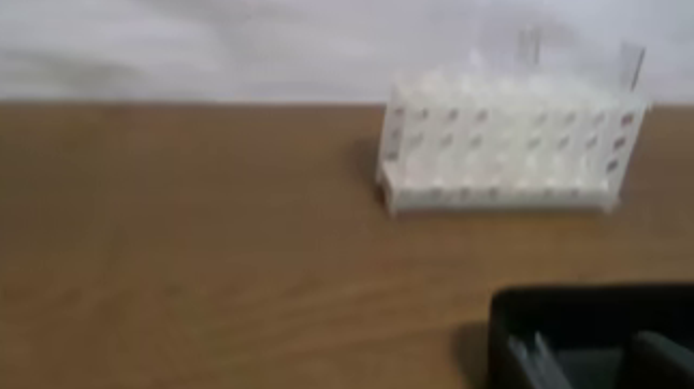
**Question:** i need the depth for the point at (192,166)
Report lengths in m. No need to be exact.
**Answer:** Depth: 0.54 m.

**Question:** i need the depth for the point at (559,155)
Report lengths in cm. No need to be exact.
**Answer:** The camera is 52 cm from the point at (559,155).

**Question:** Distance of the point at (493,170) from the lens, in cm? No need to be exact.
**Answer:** 52 cm.

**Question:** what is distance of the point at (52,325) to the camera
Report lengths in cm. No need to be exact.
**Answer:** It's roughly 38 cm from the lens.

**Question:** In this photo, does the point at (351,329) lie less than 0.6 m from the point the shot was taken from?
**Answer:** yes

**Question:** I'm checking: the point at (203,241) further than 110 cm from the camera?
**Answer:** no

